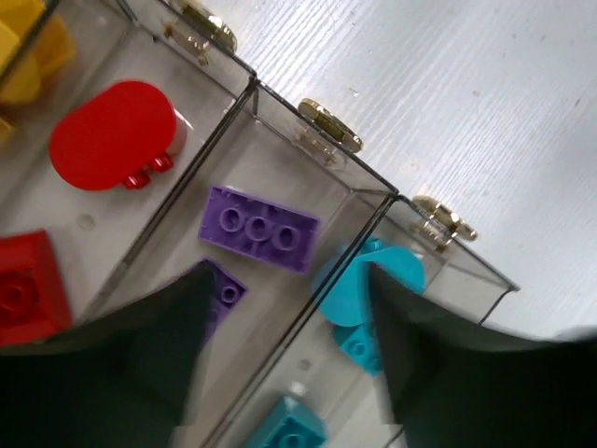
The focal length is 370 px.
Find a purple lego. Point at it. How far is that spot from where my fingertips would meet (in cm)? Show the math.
Where the fingertips would meet: at (286, 269), depth ≈ 14.9 cm
Purple lego: at (264, 231), depth ≈ 19.7 cm
Ahead = object depth − fingertip depth = 19.7 − 14.9 = 4.8 cm
Right of the fingertips ≈ -1.4 cm
Down from the fingertips ≈ -1.5 cm
Distance = √(ahead² + right² + down²) = √(4.8² + (-1.4)² + (-1.5)²) = 5.2 cm
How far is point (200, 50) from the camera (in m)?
0.170
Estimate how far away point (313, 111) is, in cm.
17.7
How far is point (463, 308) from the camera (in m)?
0.249
